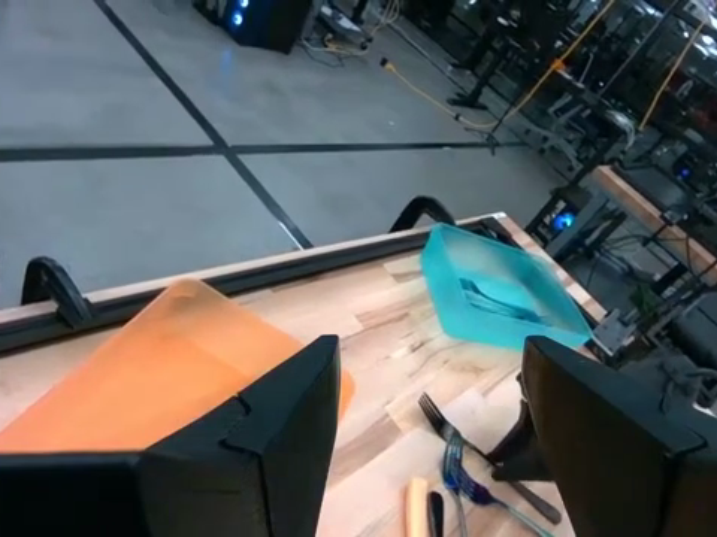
Estimate, in the real 3D scene, the distance from the spot at (x=371, y=346) to the spot at (x=18, y=48). (in cm)
234
How far back from the lens is the spot at (x=371, y=346), in cm?
58
how far past the spot at (x=350, y=145) is the spot at (x=608, y=109), depth-wise
(in cm)
86
Please report the distance between the lens and the spot at (x=590, y=273). (in cm)
279
